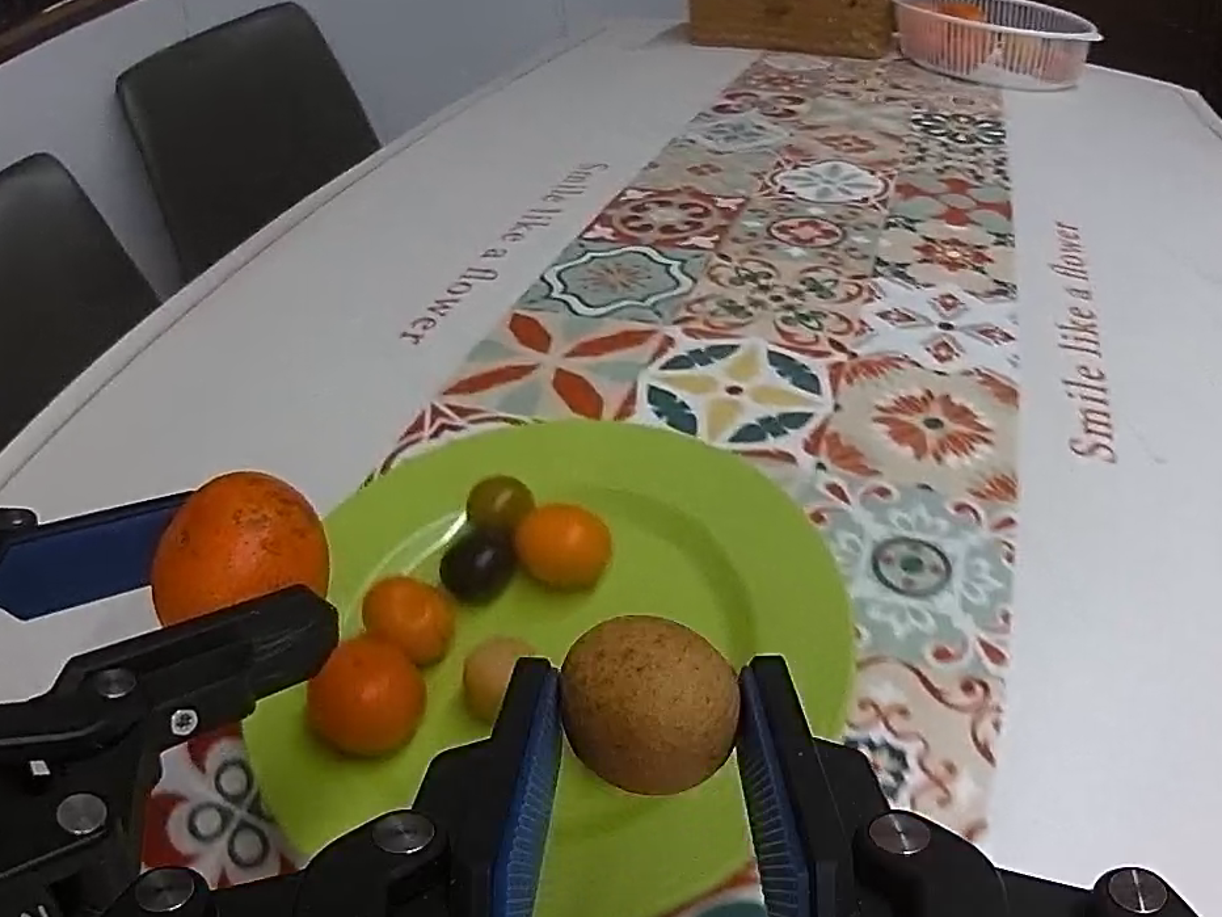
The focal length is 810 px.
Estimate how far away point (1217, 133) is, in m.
0.717
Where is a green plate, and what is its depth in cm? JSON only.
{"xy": [713, 552], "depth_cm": 30.6}
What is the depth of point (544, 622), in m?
0.295
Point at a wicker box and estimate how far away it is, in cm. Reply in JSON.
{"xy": [771, 7], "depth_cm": 88.2}
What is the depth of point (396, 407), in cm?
41.3
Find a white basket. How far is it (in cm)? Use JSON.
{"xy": [1019, 42], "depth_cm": 77.2}
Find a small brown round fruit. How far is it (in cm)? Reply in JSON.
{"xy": [648, 688], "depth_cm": 10.8}
